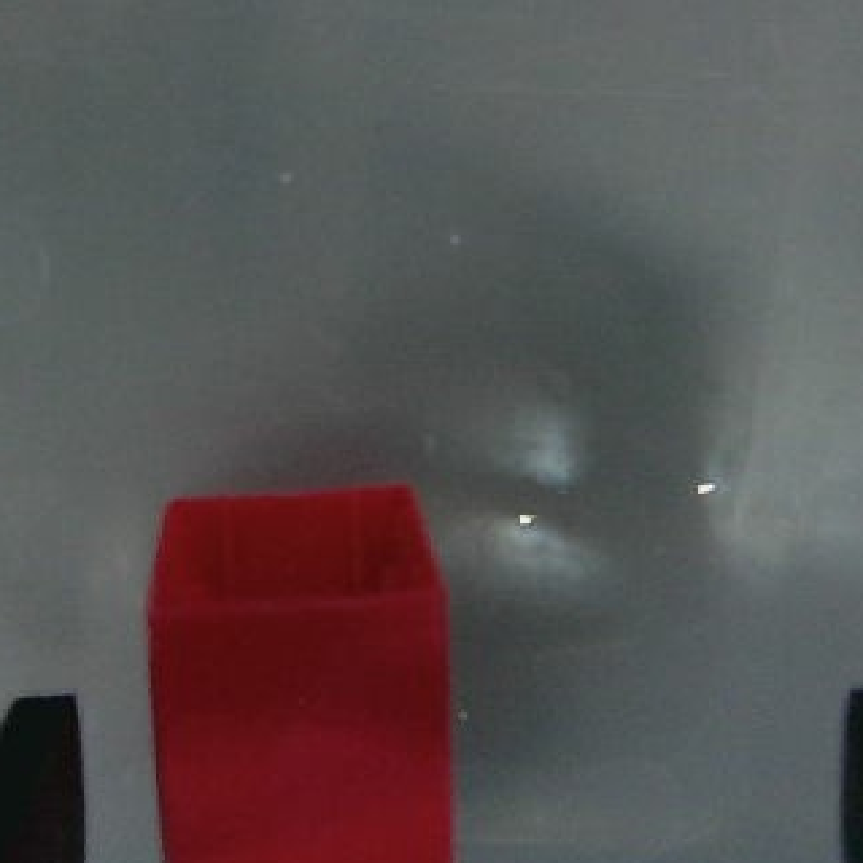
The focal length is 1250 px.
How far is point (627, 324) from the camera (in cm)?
16.4
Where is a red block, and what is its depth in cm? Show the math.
Pixel: (295, 605)
Endpoints: (154, 702), (448, 693)
Size in pixels = √((448 − 154)² + (702 − 693)²) = 294 px
Physical size ≈ 3.0 cm
Depth = focal length × physical size ÷ size in pixels = 1250 × 3.0 ÷ 294 = 12.8 cm
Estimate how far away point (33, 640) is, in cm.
16.4
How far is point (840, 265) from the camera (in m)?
0.17
